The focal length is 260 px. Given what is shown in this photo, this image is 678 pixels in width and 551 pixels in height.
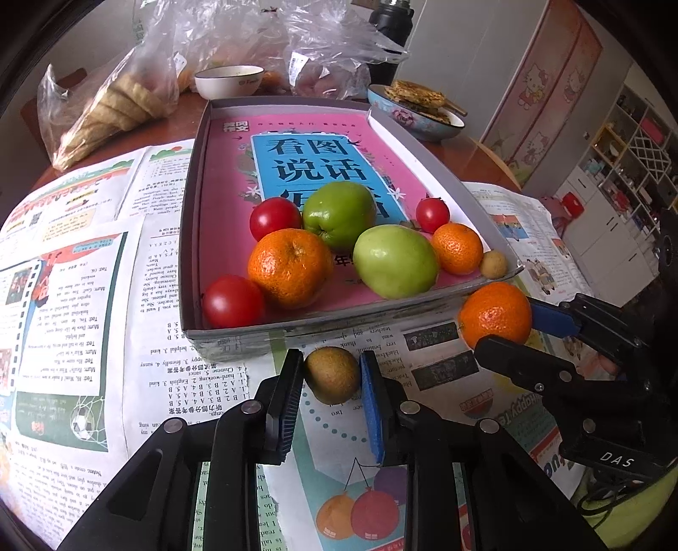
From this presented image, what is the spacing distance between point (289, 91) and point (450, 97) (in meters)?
1.166

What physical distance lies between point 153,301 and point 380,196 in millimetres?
195

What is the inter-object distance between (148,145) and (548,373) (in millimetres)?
416

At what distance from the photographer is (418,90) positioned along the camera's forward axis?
35.0 cm

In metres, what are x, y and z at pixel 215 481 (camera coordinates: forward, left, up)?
(0.047, 0.030, -0.048)

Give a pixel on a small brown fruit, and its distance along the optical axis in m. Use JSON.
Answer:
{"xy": [332, 373], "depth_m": 0.109}

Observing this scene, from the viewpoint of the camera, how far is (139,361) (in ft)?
0.369

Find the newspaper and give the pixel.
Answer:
[76,297]

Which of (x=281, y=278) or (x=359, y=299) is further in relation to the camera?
(x=359, y=299)

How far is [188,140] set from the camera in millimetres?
240

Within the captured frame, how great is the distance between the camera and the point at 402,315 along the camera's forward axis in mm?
137

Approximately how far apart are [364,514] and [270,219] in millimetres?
166

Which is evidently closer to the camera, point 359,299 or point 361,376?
point 361,376

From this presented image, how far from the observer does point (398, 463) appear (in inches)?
2.62

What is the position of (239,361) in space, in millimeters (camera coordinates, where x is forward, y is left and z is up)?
(128, 50, -38)

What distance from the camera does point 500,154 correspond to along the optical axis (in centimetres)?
142.2

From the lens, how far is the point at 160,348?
4.75 inches

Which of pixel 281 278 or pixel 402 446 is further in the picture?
pixel 281 278

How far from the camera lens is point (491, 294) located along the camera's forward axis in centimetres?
11.8

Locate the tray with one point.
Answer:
(193, 237)
